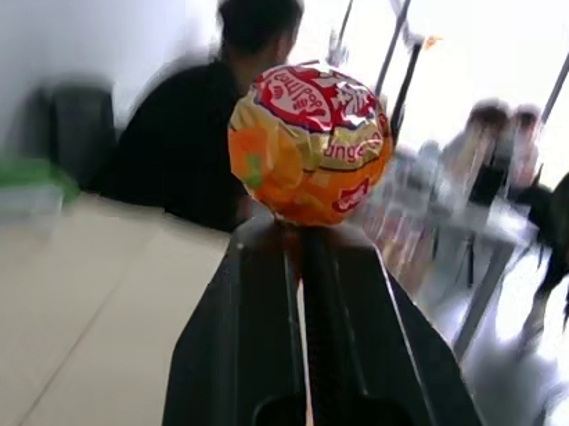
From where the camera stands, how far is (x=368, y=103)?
0.286ft

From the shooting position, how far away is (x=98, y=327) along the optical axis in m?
0.487

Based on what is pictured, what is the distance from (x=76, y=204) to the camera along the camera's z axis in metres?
0.734

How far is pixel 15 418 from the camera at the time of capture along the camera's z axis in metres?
0.365

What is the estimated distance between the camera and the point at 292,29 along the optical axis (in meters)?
0.967

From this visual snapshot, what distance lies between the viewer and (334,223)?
0.087m

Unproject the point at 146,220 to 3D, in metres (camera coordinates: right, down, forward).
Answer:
(-0.197, 0.011, 0.766)

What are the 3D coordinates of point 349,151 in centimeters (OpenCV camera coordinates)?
(1.0, -0.9, 8.2)

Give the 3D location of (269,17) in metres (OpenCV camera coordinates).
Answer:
(-0.027, -0.343, 0.944)

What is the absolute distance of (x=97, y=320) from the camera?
0.495m

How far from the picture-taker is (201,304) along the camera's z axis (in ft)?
0.237

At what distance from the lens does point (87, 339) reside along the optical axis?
46.6cm
